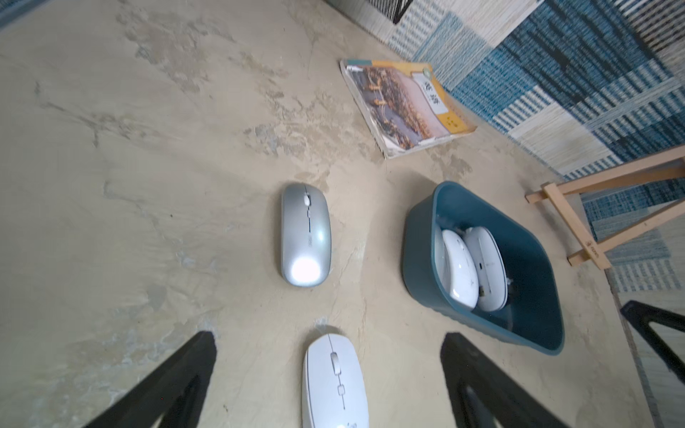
Does a 2 cm opening suffice to grasp the silver mouse at (305, 234) across its width? No
If you measured the silver mouse at (305, 234) with a tape, what would you get along its longest side? 10.4 cm
Where along the depth axis is the white mouse at (334, 382), counting from the camera? 20.7 cm
From where this photo was taken, how far away is the silver mouse at (305, 234)? 24.8 cm
